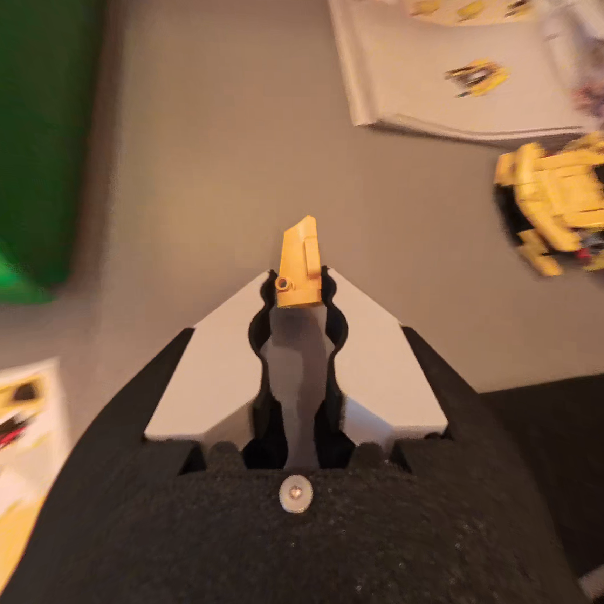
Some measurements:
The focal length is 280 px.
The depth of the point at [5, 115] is 8.6 centimetres.
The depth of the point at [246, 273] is 17.4 centimetres.
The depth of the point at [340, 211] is 20.5 centimetres.
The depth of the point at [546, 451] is 17.8 centimetres.
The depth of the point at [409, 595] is 4.0 centimetres.
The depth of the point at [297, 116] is 21.5 centimetres.
